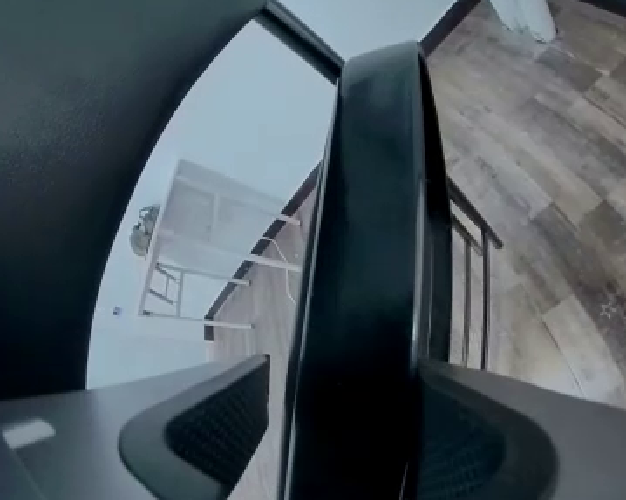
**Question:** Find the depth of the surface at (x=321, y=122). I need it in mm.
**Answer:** 1229 millimetres

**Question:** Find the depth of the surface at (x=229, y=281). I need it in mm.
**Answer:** 2161 millimetres

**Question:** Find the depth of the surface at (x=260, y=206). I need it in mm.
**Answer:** 1514 millimetres

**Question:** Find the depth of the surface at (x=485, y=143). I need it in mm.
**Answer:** 722 millimetres

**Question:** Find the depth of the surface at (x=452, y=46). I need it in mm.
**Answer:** 879 millimetres

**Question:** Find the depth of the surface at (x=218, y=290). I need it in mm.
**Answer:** 2244 millimetres

